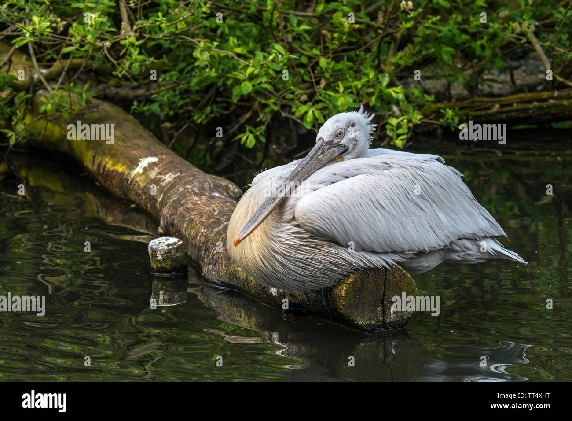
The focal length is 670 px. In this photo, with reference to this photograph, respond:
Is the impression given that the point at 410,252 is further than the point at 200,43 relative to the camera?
No

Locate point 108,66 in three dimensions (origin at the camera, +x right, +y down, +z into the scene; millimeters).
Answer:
(-2269, -1842, 8625)

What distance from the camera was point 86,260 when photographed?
17.9 ft

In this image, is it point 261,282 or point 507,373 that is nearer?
point 507,373

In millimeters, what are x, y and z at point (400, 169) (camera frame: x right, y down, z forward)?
(721, -259, 4246)

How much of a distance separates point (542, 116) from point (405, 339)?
22.2 ft

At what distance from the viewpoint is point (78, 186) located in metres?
7.84

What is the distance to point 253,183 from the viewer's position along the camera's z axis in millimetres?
4391

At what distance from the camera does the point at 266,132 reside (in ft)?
35.0

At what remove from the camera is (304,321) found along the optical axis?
4359 mm

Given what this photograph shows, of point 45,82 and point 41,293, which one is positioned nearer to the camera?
point 41,293

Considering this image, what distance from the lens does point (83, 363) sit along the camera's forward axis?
372cm

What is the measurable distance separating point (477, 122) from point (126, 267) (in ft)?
21.3

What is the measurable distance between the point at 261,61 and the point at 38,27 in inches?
78.2

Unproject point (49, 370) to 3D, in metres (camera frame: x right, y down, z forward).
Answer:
(-1.27, 0.86, 3.63)

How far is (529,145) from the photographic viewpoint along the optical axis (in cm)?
953

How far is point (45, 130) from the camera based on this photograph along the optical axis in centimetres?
852

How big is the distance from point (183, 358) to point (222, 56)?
390 centimetres

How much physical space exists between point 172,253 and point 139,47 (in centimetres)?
423

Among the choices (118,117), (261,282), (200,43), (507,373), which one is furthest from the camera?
(118,117)

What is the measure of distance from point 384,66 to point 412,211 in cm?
429

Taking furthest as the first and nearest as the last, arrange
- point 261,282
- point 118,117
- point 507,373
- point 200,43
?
point 118,117 → point 200,43 → point 261,282 → point 507,373
